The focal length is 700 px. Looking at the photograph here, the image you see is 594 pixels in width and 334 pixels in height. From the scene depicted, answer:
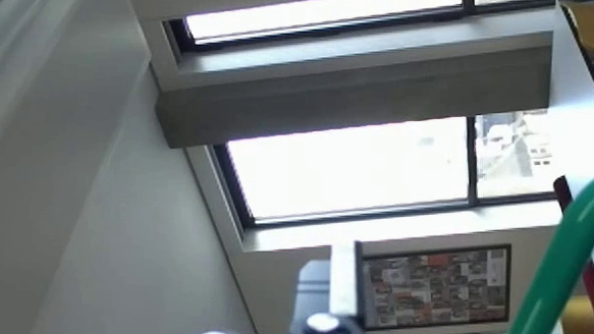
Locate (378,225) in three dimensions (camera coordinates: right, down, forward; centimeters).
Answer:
(56.0, 40.1, 471.4)

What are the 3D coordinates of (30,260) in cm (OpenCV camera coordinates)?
(-64.3, 22.8, 173.0)

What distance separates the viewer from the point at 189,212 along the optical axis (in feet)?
13.793

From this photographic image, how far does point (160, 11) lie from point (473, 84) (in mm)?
1686

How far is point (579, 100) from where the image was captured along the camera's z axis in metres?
2.908

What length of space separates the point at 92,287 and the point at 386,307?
107.27 inches

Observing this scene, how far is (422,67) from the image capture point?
3.766 metres

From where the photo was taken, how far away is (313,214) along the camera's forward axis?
480.3 centimetres

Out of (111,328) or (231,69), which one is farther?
(231,69)

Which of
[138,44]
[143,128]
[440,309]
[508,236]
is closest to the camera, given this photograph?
[138,44]

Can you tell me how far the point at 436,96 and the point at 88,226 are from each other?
195.0cm

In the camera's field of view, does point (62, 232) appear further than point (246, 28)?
No

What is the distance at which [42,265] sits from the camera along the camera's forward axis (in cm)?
178.8

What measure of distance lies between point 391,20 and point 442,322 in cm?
244.9

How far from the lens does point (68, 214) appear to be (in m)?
1.945

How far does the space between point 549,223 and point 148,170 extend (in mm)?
2574

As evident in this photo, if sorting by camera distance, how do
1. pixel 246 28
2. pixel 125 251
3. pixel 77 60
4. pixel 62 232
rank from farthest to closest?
pixel 246 28, pixel 125 251, pixel 77 60, pixel 62 232

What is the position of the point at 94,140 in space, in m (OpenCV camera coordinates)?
(-0.606, -0.079, 2.151)

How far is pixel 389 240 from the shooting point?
4686 mm

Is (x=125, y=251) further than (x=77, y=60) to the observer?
Yes

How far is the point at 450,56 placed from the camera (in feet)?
12.200

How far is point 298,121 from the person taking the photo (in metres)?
3.940

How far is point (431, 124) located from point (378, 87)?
0.612m
